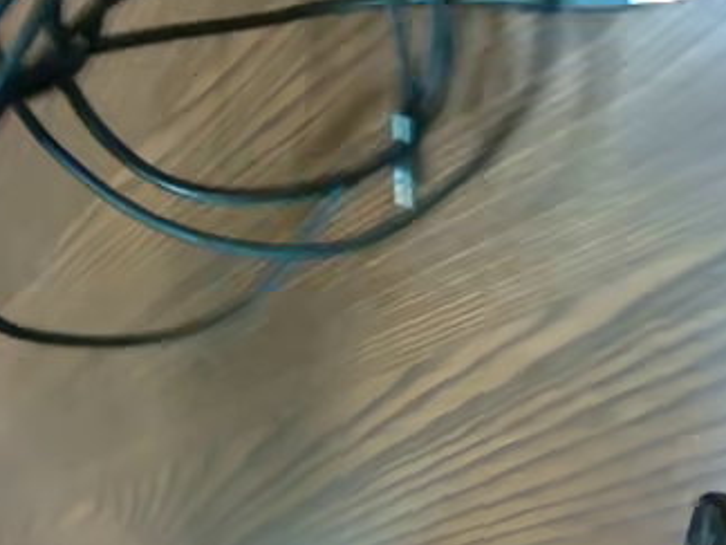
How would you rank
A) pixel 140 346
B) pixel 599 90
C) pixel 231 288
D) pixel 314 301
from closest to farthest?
pixel 599 90
pixel 314 301
pixel 231 288
pixel 140 346

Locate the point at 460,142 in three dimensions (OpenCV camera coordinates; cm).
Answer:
(3.5, -4.8, 26.7)

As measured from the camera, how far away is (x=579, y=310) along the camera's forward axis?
0.260 metres

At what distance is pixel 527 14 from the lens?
0.237 metres

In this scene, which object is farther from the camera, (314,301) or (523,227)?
(314,301)

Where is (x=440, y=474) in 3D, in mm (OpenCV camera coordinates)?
(34, 90, 327)

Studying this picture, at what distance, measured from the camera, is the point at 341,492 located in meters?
0.373

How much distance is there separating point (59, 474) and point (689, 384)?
519 millimetres

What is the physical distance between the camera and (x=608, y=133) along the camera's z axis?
0.234m

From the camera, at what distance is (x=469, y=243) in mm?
279

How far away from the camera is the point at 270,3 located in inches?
11.82

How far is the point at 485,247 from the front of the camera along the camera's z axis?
275 millimetres

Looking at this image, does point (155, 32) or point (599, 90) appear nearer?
point (599, 90)

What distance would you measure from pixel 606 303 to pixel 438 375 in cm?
8.3

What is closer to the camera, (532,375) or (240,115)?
(532,375)

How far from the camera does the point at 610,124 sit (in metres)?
0.233

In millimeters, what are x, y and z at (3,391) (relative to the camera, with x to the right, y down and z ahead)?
(-310, 102, 613)

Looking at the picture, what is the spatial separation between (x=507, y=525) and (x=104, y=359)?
11.63 inches

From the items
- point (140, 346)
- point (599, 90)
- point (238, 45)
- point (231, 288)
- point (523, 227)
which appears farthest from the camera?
point (140, 346)

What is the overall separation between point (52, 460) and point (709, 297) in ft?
1.757

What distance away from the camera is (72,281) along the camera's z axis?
0.476 meters

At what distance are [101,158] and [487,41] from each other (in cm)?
25.2

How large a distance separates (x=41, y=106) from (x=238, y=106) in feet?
0.575
